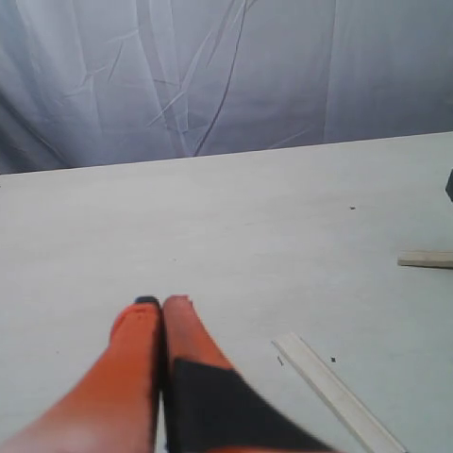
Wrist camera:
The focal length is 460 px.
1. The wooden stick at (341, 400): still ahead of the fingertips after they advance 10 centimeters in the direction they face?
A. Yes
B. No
A.
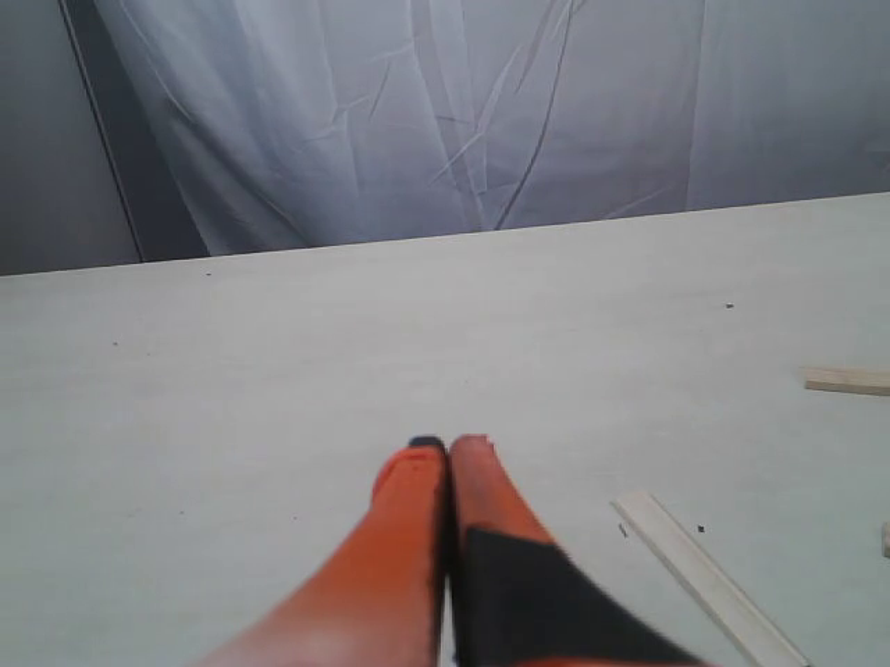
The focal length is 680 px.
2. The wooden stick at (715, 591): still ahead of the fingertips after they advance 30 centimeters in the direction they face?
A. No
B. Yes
A.
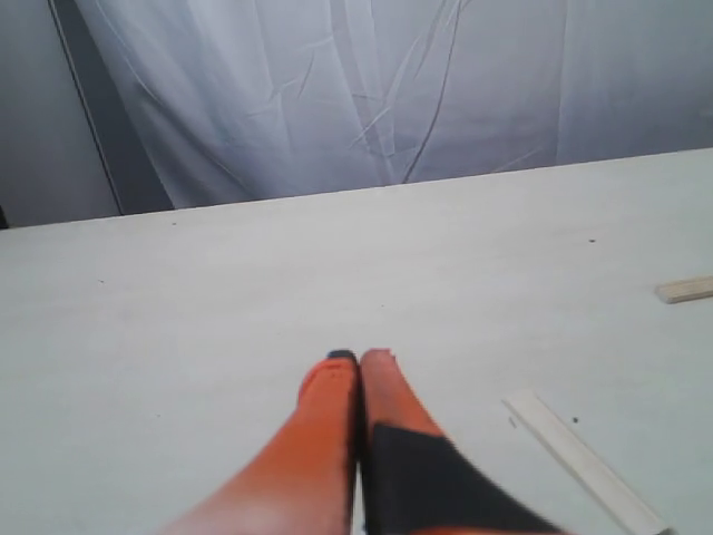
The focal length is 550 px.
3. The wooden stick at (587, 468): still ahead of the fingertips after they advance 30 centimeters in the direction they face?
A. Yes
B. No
B.
